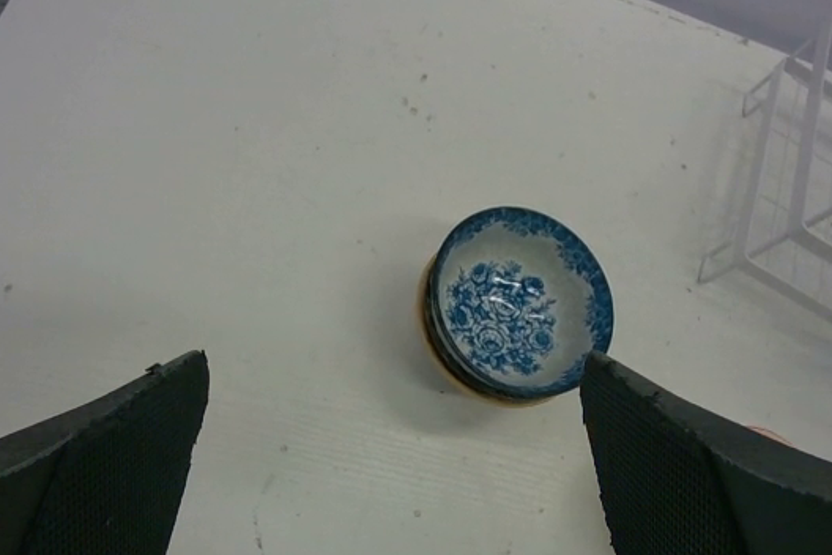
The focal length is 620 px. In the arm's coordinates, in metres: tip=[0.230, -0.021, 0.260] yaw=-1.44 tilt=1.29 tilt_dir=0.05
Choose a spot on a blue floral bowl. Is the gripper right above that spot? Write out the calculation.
Blue floral bowl: at (517, 306)
Where the gripper would land: (289, 508)
Gap right in the picture: about 0.137 m
Gap up in the picture: about 0.127 m
Picture right, in the arm's axes = (cos(yaw), sin(yaw)) = (cos(-1.44), sin(-1.44)) = (0.130, -0.991)
Picture up, in the arm's axes = (-sin(yaw), cos(yaw)) = (0.991, 0.130)
Move = gap right * picture right + gap up * picture up = 0.137 * (0.130, -0.991) + 0.127 * (0.991, 0.130) = (0.144, -0.119) m
New position = tip + move = (0.230, -0.021) + (0.144, -0.119) = (0.374, -0.140) m
Length of the move = sqrt(0.144^2 + (-0.119)^2) = 0.187 m
Lined up (within 0.02 m)? 0.187 >= 0.02, so no
